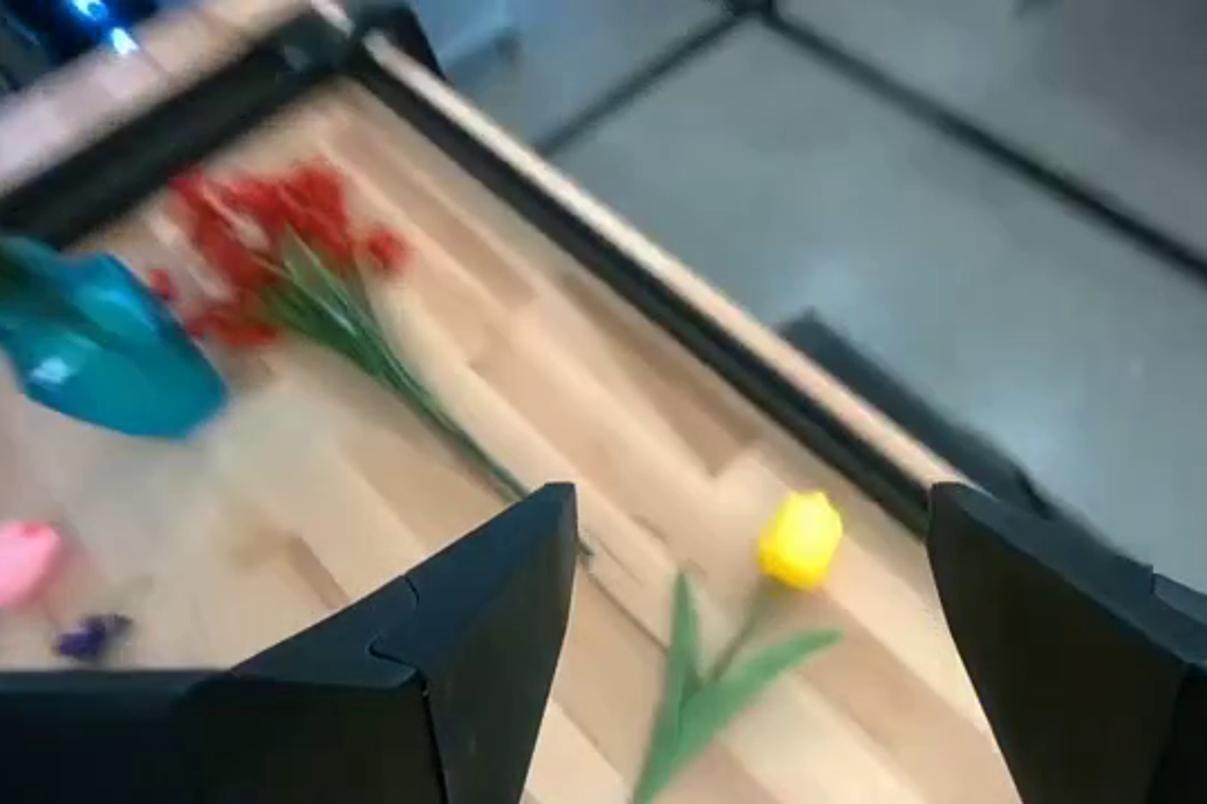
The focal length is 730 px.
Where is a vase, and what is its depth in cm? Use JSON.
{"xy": [110, 366], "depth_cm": 36.9}
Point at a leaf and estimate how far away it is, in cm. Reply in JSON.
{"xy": [684, 659], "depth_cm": 35.2}
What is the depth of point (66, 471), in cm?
42.9
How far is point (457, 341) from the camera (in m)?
0.451
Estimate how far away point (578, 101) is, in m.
1.741
